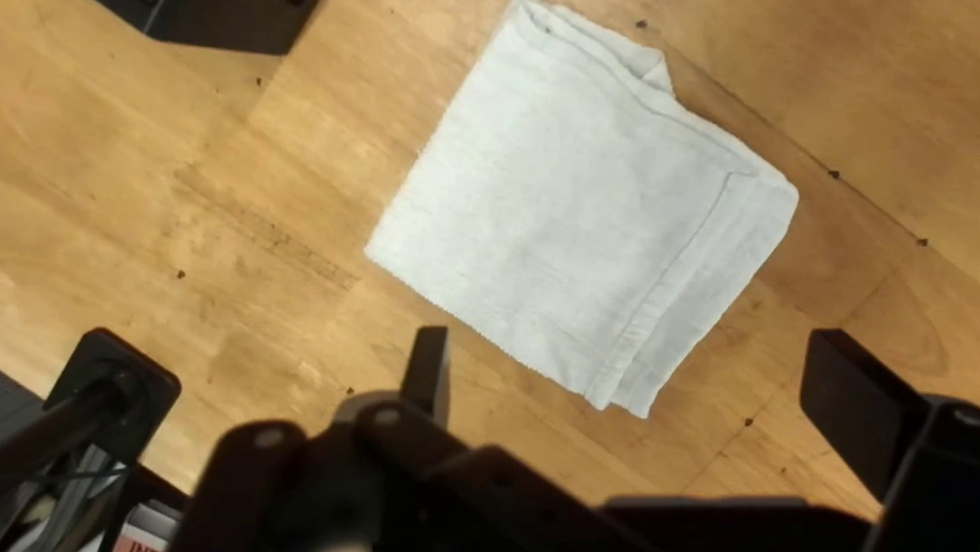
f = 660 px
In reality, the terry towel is 8.1 in wide.
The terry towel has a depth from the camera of 15.8 in.
